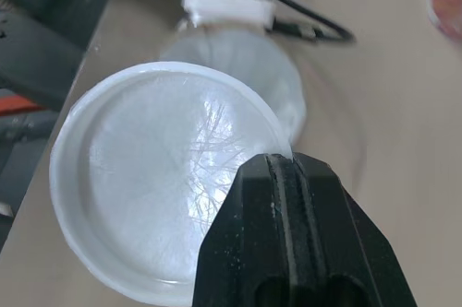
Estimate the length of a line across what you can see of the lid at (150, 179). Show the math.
True size ~ 6.8 cm
Edge pixels: (89, 269), (222, 73)
Size in pixels = sqrt((222 - 89)**2 + (269 - 73)**2) = 237 px
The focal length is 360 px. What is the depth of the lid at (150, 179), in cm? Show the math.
Distance = focal length * true size / size in pixels = 360 * 6.8 / 237 = 10.3 cm
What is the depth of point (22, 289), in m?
0.225
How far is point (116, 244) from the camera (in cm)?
10.7
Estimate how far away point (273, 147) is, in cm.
10.8
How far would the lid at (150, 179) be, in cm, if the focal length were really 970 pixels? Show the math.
Distance = focal length * true size / size in pixels = 970 * 6.8 / 237 = 27.8 cm
